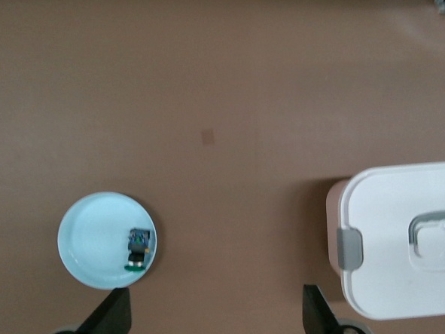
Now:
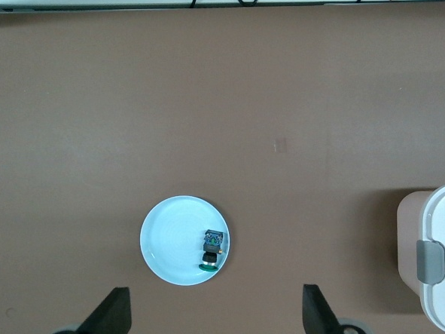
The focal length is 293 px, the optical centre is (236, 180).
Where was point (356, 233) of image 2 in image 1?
[287, 224]
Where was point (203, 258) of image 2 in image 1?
[129, 259]
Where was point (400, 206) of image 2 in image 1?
[329, 195]
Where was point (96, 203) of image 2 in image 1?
[5, 205]
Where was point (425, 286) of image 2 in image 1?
[344, 272]
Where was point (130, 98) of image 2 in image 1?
[41, 88]
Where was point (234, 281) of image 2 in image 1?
[164, 281]
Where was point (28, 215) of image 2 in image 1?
out of view
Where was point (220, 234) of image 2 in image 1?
[147, 232]
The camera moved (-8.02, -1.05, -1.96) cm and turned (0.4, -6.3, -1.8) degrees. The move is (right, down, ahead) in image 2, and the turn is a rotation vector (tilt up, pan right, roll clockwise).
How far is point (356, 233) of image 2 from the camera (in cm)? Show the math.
Match in image 1: (287, 224)
Lens distortion: small
Corrected for the turn = (287, 224) rotated by (-0.4, 6.3, 1.8) degrees = (320, 229)
Disparity in x = 320 - 356 = -36 px
Pixels from centre = 320 - 236 = 84 px
Depth = (focal length * move right - pixels from centre * move ahead) / disparity = (293 * (-8.02) - 84 * (-1.96)) / (-36) = (-2349.86 - (-164.64)) / (-36) = -2185.22 / (-36) = 60.7 cm
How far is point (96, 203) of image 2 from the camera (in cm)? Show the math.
Match in image 1: (5, 205)
Lens distortion: small
Corrected for the turn = (5, 205) rotated by (-0.4, 6.3, 1.8) degrees = (53, 199)
Disparity in x = 53 - 96 = -43 px
Pixels from centre = 53 - 236 = -183 px
Depth = (focal length * move right - pixels from centre * move ahead) / disparity = (293 * (-8.02) - (-183) * (-1.96)) / (-43) = (-2349.86 - 358.68) / (-43) = -2708.54 / (-43) = 63.0 cm
